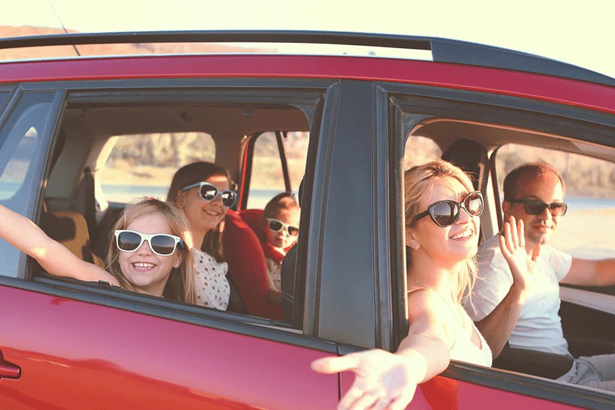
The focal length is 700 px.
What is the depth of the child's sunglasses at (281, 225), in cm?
394.1
